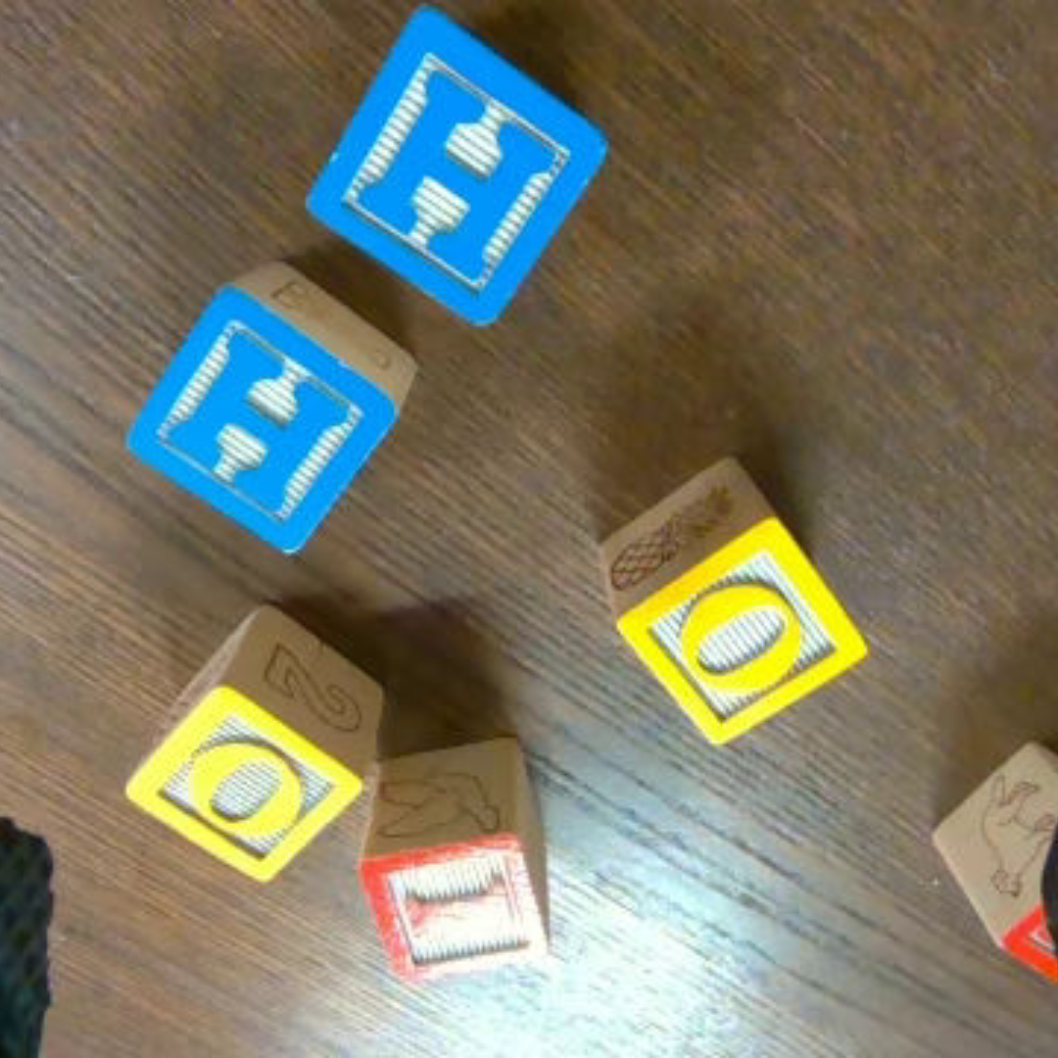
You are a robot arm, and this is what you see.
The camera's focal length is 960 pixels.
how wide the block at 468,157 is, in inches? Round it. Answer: 1 in.
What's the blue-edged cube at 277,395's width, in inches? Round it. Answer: 1 in.
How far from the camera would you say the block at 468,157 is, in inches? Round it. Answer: 5 in.
